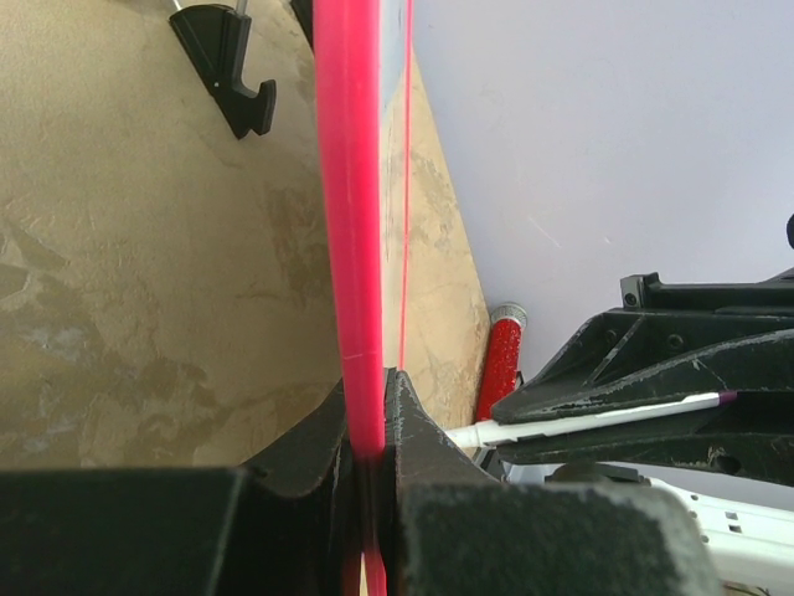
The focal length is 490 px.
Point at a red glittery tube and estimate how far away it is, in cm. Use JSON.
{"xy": [509, 317], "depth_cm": 67.0}
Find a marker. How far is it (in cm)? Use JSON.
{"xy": [486, 433], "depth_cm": 18.7}
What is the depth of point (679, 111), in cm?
56.8
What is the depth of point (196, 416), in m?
0.227
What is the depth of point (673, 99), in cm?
56.7
